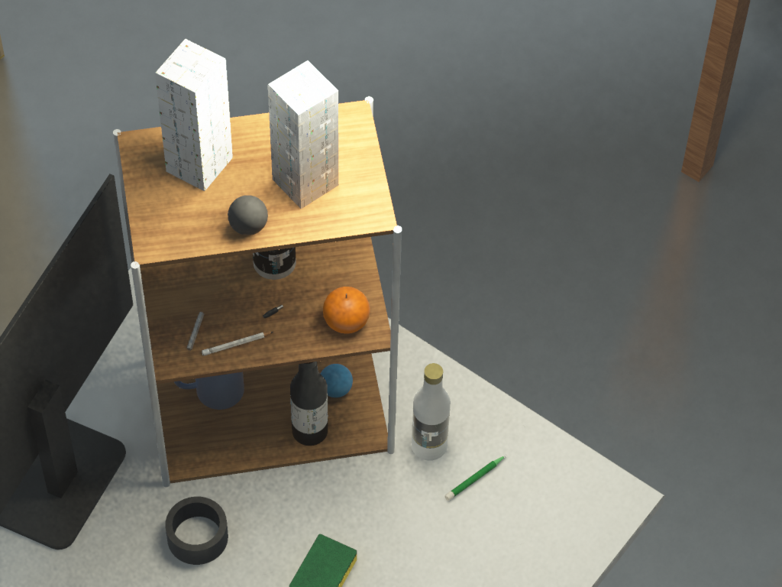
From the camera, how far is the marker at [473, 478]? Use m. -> about 3.60 m
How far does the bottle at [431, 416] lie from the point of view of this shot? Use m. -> about 3.51 m
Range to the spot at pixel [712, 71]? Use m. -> about 4.68 m
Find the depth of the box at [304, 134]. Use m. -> about 3.00 m
